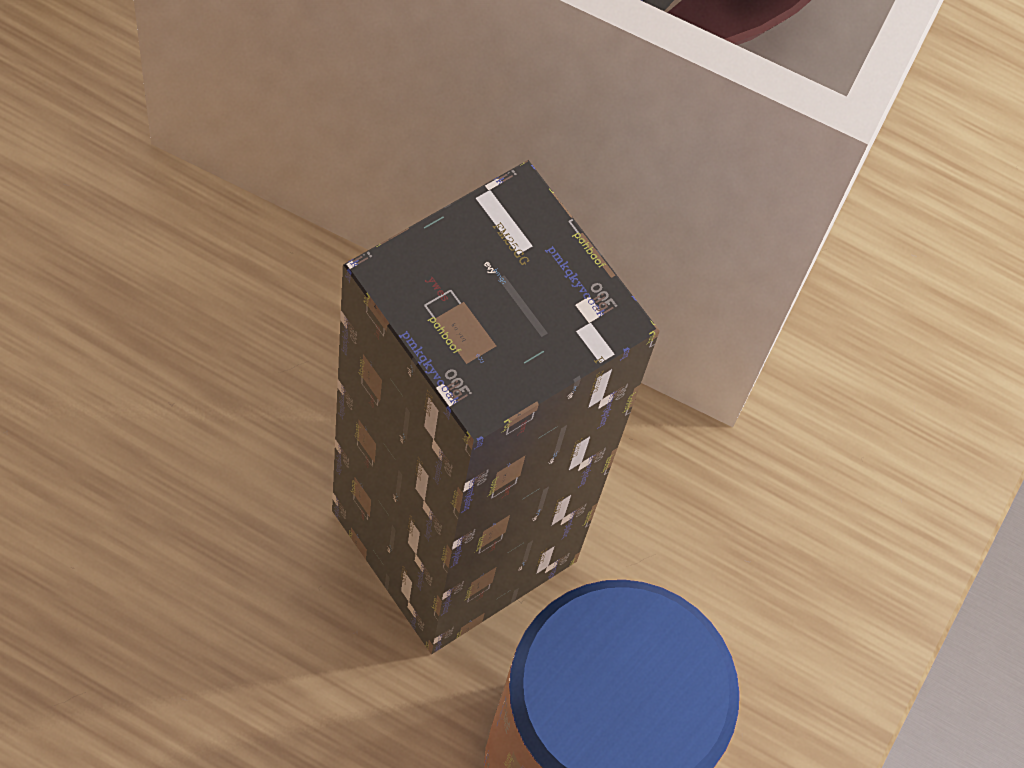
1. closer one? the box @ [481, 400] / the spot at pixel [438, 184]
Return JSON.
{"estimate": "box @ [481, 400]"}
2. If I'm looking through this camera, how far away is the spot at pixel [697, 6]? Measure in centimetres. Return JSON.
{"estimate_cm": 91.6}
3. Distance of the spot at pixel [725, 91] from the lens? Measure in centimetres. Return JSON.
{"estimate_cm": 66.0}
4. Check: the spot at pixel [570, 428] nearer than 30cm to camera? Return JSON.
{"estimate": false}
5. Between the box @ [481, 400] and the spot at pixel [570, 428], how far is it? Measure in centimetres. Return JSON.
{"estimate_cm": 5.2}
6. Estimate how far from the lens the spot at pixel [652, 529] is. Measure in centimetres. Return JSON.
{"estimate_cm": 82.9}
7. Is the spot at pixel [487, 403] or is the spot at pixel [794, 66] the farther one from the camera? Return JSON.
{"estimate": "spot at pixel [794, 66]"}
